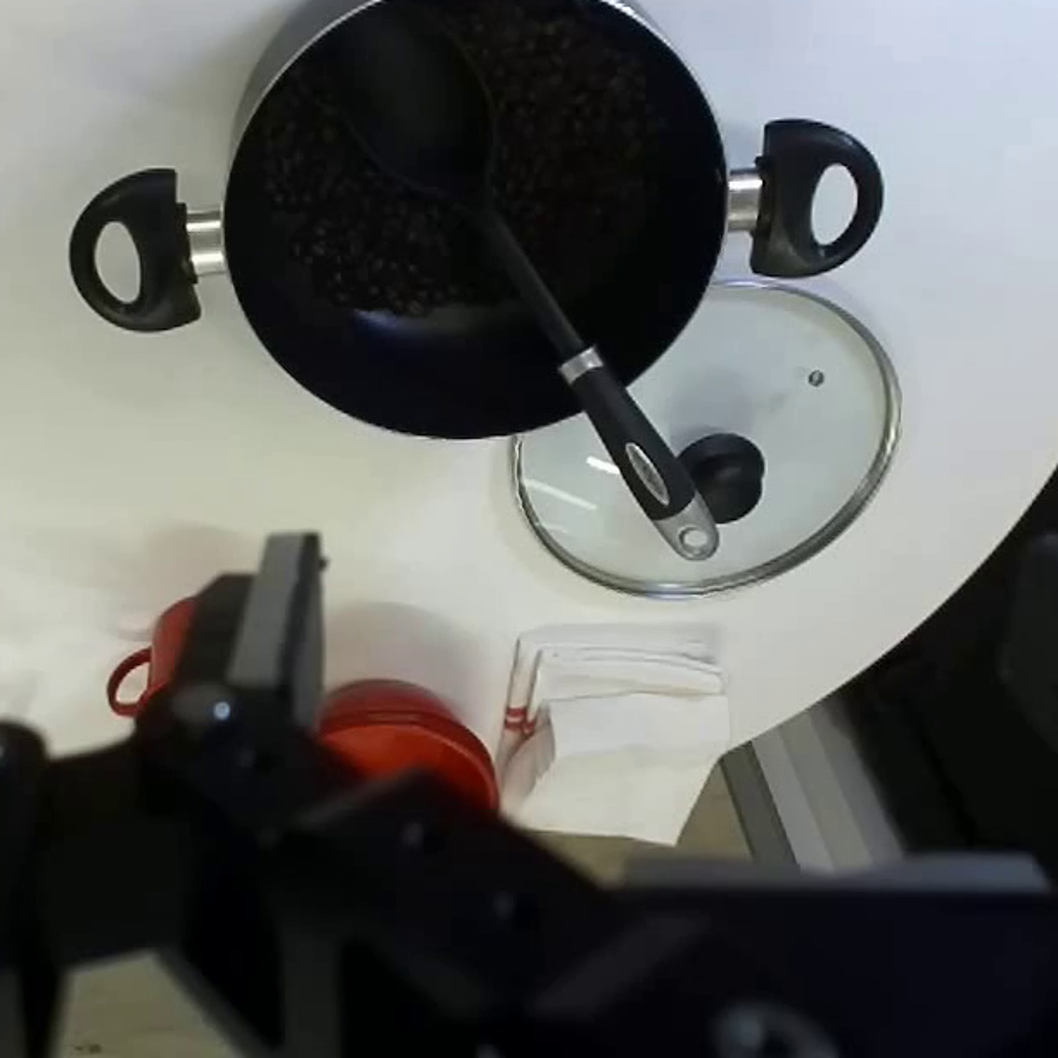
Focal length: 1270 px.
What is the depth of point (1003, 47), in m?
0.675
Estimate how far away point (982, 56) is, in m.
0.677
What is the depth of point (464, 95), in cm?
65.9
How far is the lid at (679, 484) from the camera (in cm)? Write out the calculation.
Real size: about 24.1 cm
Edge pixels: (573, 568), (869, 335)
Apparent size = sqrt((869 - 573)^2 + (568 - 335)^2) = 377 px
Distance = focal length * real size / apparent size = 1270 * 24.1 / 377 = 81.2 cm
